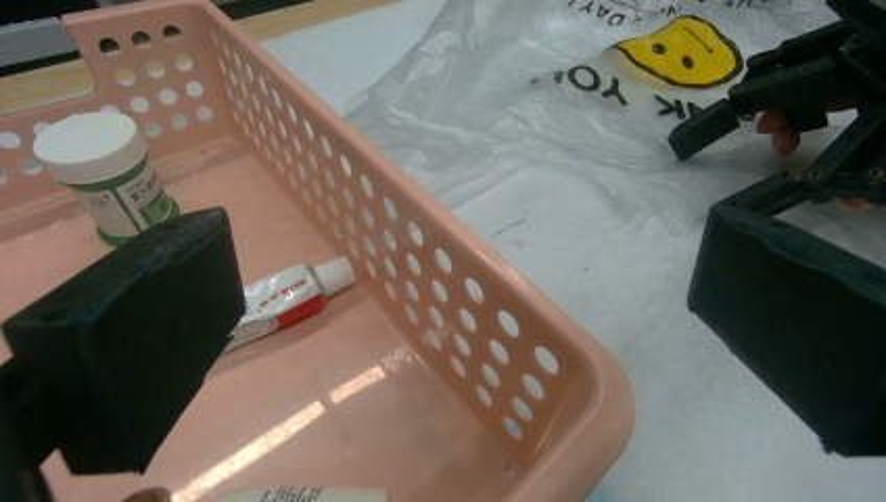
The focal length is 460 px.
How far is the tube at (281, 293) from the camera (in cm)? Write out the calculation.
Physical size ≈ 2.3 cm
Endpoints: (273, 274), (293, 322)
Apparent size = √((293 − 273)² + (322 − 274)²) = 52 px
Depth = focal length × physical size ÷ apparent size = 460 × 2.3 ÷ 52 = 20.3 cm
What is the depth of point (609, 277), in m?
0.24
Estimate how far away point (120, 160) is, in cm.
20.1
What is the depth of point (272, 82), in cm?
20.3
